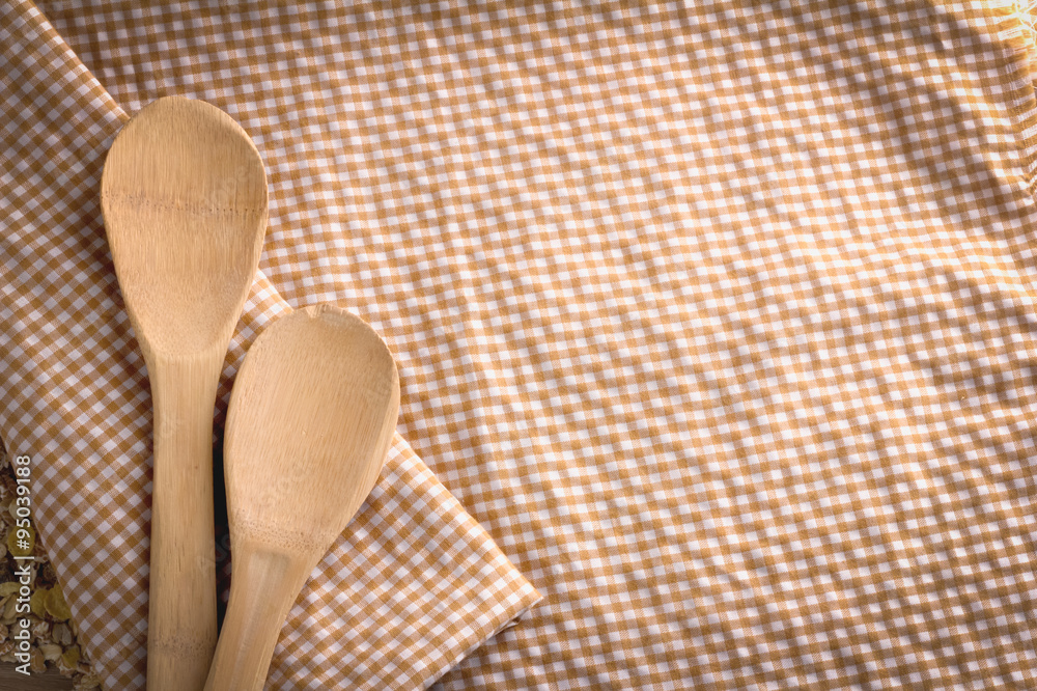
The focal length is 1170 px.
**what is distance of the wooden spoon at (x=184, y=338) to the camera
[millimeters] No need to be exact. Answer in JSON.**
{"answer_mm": 435}

